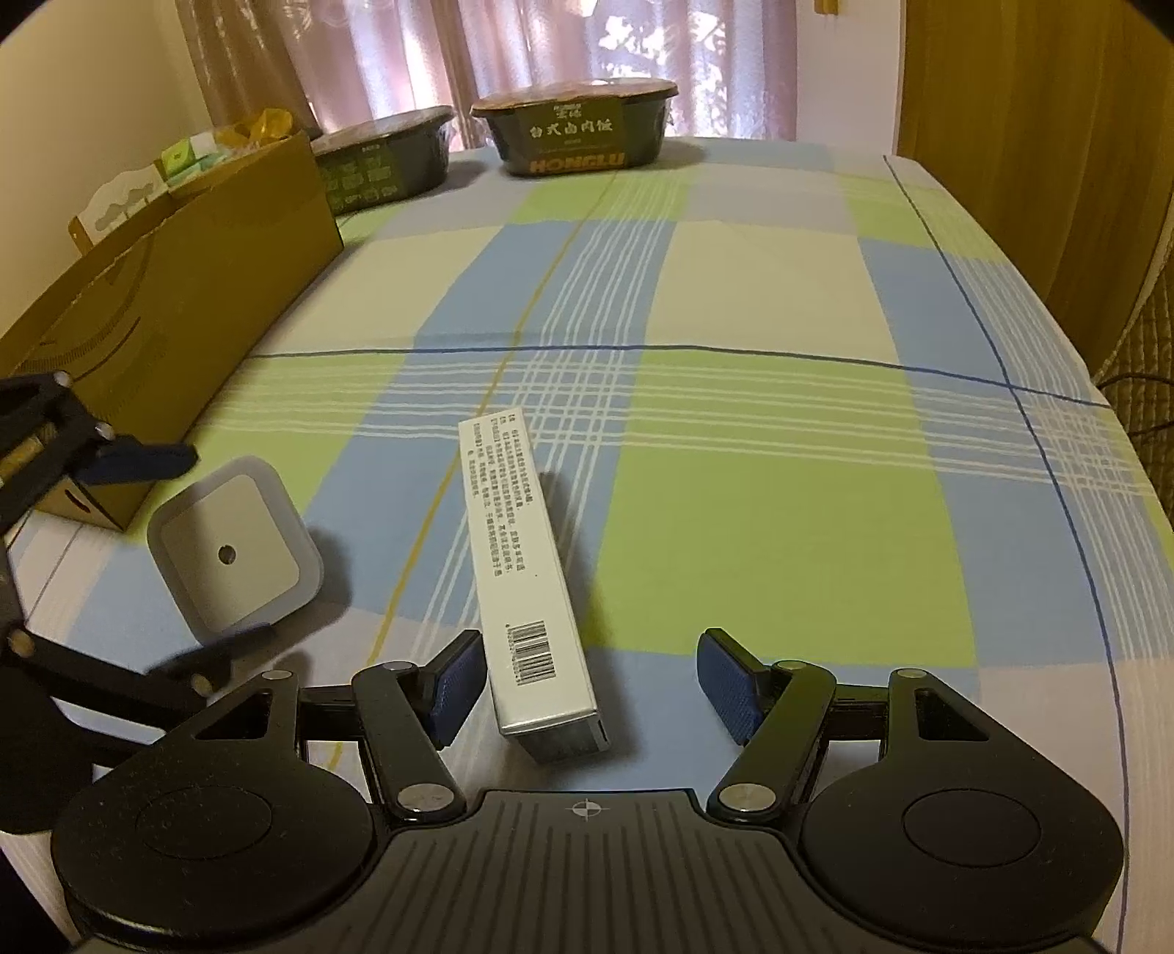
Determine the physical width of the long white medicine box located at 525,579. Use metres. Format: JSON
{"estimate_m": 0.027}

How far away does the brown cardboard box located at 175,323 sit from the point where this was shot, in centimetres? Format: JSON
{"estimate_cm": 27.5}

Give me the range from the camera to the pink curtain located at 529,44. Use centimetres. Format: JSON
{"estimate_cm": 106.3}

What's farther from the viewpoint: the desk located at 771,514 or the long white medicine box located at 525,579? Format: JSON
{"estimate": "desk"}

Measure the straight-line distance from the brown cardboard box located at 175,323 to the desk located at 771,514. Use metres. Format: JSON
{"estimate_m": 0.375}

